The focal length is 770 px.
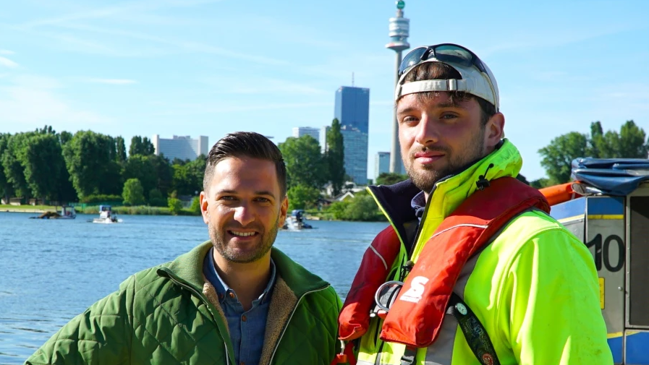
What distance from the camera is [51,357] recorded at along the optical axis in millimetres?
2927

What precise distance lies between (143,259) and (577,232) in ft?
128

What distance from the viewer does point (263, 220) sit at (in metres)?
3.10

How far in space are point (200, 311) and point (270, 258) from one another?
0.46 meters

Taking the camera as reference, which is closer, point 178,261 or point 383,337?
point 383,337

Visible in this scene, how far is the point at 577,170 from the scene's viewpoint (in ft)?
25.0

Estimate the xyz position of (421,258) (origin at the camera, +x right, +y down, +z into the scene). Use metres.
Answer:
(0.32, 0.25, 2.54)

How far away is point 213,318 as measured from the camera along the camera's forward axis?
2.98 meters

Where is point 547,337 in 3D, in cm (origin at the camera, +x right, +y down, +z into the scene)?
(62, 43, 212)

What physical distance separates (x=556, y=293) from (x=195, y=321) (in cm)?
145

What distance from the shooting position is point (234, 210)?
307 cm

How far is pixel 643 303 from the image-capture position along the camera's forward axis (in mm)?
7623

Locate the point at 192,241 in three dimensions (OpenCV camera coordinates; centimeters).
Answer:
(-1029, 459, 6038)

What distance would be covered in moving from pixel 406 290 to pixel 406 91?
717 millimetres

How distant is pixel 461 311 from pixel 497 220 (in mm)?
311

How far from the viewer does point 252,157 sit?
3.14 metres

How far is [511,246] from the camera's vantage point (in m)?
2.28

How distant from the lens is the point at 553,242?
2.21 m

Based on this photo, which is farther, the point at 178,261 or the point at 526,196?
the point at 178,261

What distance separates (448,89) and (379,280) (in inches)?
30.3

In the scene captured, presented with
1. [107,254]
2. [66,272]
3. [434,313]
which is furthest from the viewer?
[107,254]

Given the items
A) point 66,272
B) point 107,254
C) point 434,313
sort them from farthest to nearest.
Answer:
point 107,254 > point 66,272 > point 434,313

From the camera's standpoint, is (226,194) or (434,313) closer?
(434,313)
